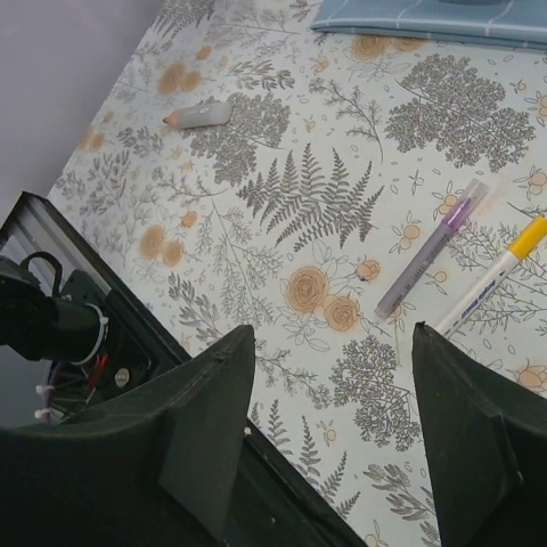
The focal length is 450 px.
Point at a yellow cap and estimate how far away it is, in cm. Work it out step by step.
Position in the image: (531, 236)
Opposite edges: (513, 255), (546, 220)
Size in the image = sqrt((546 - 513)**2 + (255 - 220)**2) = 48 px
Physical size ~ 3.0 cm
Distance = focal length * physical size / size in the image = 450 * 3.0 / 48 = 28.1 cm
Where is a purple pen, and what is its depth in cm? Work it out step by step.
Position in the image: (470, 198)
Opposite edges: (380, 315), (482, 183)
Size in the image = sqrt((482 - 380)**2 + (315 - 183)**2) = 167 px
Physical size ~ 11.8 cm
Distance = focal length * physical size / size in the image = 450 * 11.8 / 167 = 31.8 cm
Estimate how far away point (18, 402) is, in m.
0.53
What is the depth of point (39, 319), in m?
0.41
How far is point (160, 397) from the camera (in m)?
0.09
